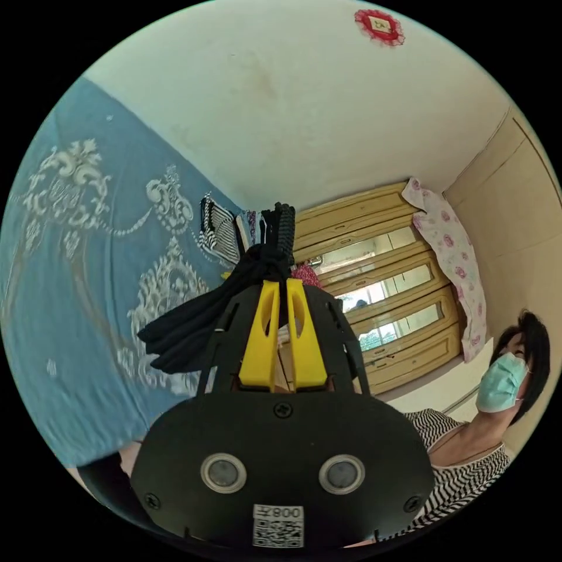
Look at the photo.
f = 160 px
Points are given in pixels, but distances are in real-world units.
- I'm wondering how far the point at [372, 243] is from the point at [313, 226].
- 1.8 ft
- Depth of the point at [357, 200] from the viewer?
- 4.2 ft
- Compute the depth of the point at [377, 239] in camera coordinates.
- 4.1 ft
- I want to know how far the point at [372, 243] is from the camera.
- 4.2 ft
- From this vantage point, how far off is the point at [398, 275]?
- 4.0 ft
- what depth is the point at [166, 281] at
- 1.3 ft
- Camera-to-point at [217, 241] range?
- 2.2 ft
